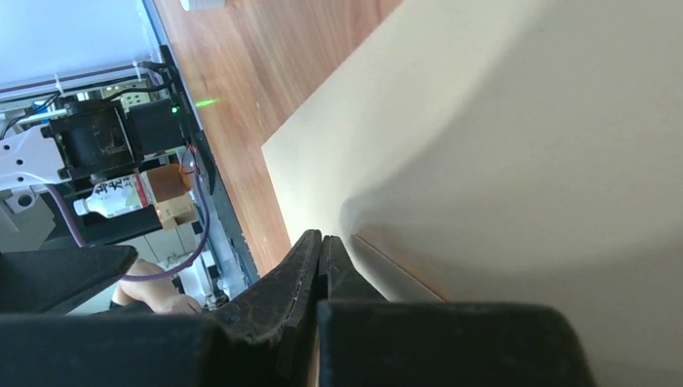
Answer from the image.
**Question:** Relative to the camera, is the spot at pixel [43, 244] nearer than the spot at pixel [242, 235]?
**Answer:** no

**Question:** Quick one: depth of the spot at pixel [457, 106] in mm? A rough figure will do. Just the number.
**Answer:** 87

**Question:** Depth-wise, which is further back, the spot at pixel [381, 173] or the spot at pixel [583, 64]?
**Answer:** spot at pixel [381, 173]

**Question:** Let me know the depth of the spot at pixel [220, 192]. Measure in mm. A rough figure will do. Just the number.
**Answer:** 493

